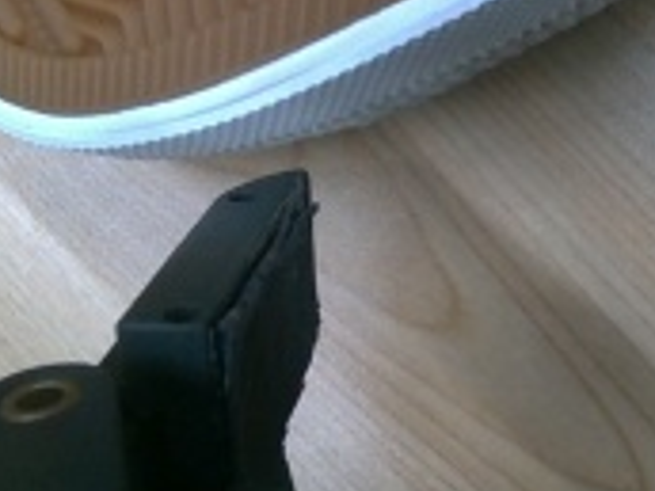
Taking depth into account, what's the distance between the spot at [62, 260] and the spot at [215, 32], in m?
Somewhere around 0.066 metres.
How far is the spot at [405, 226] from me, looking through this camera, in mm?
It's roughly 137 millimetres from the lens.
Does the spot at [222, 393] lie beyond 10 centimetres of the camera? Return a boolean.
false
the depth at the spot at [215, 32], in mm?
Approximately 98 millimetres.
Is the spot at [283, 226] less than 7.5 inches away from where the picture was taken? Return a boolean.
true
